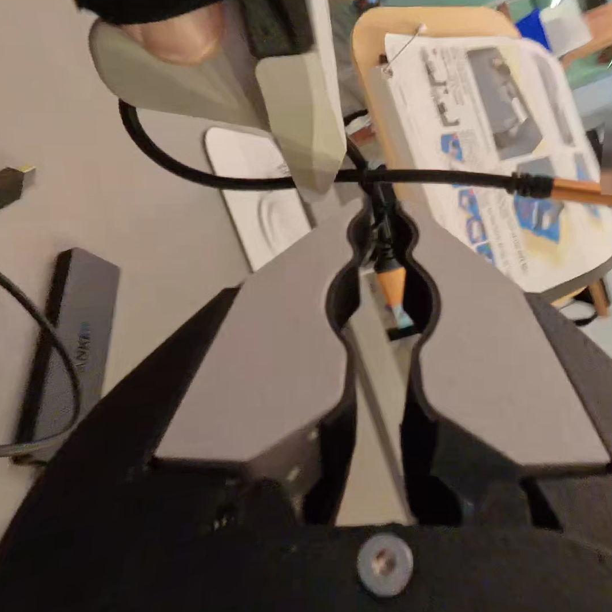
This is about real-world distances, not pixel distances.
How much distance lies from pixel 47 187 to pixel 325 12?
8.89 inches

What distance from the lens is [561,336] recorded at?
0.260ft

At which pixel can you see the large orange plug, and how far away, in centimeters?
(581, 192), 12.3 centimeters

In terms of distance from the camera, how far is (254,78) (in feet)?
0.37

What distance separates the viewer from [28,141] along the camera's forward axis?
27.5 centimetres

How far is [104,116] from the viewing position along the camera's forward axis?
332mm

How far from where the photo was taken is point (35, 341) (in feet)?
0.83

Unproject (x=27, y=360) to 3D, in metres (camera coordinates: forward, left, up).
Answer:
(0.247, 0.126, -0.022)

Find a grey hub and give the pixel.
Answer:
(76, 341)

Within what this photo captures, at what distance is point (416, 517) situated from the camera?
0.64 m

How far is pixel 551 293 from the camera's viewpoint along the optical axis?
458mm

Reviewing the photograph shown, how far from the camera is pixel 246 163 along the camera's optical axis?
487mm

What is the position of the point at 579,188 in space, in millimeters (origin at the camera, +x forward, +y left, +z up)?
(123, -83, 36)
